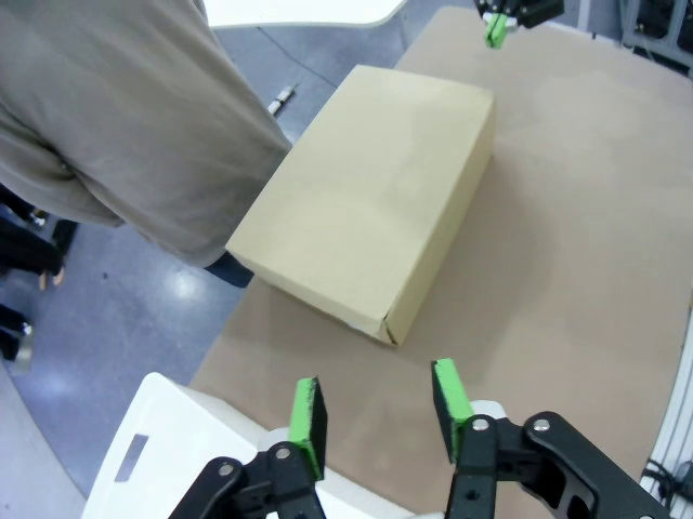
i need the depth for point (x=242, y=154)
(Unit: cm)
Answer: 66.5 centimeters from the camera.
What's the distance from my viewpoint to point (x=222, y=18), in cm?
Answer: It's 99.5 centimeters away.
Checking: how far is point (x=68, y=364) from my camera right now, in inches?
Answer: Somewhere near 70.9 inches.
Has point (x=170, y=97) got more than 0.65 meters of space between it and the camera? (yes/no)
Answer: No
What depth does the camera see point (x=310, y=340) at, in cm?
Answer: Looks like 51.4 centimeters.
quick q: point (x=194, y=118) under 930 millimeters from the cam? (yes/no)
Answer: Yes
